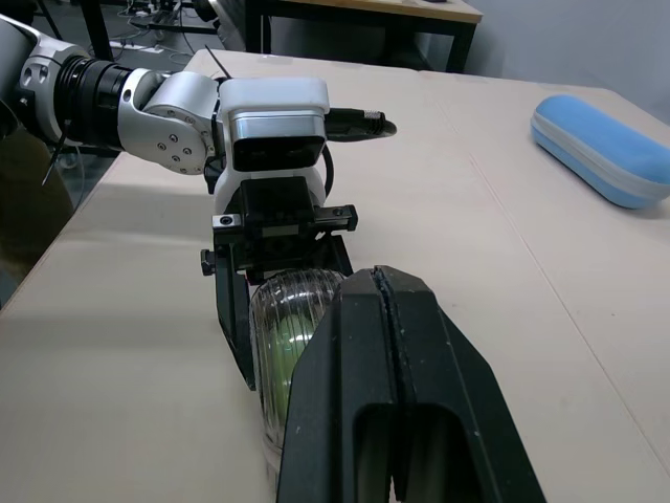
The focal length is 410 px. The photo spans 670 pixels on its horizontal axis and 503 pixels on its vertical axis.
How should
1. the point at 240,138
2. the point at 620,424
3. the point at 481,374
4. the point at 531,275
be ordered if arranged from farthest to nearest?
the point at 531,275 > the point at 620,424 > the point at 240,138 > the point at 481,374

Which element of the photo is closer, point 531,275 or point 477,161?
point 531,275

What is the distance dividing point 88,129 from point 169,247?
10.3cm

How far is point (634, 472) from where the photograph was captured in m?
0.23

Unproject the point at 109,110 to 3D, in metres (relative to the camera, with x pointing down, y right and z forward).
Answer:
(-0.094, -0.150, 0.268)

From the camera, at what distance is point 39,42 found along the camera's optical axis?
264 mm

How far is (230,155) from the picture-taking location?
201 millimetres

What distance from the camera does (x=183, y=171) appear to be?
29.6 cm

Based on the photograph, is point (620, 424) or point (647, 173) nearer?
point (620, 424)

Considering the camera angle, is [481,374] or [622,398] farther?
[622,398]

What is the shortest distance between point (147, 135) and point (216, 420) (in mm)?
188

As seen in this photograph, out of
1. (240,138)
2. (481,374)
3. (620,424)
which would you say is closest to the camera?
(481,374)

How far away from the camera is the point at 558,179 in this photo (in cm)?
49.8

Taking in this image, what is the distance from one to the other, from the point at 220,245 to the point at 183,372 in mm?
94

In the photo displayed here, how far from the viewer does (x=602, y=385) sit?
27.3 cm

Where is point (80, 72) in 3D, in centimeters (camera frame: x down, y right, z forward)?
(-11.8, -16.9, 26.7)

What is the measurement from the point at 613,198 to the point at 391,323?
48.1 centimetres

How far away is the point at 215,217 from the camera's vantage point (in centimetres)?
20.4

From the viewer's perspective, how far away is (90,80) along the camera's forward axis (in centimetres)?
26.5

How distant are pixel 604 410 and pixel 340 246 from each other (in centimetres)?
20.1

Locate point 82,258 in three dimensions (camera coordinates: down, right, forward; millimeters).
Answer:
(4, -198, 316)

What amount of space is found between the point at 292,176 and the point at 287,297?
0.07 m

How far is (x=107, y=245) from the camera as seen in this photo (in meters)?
0.33
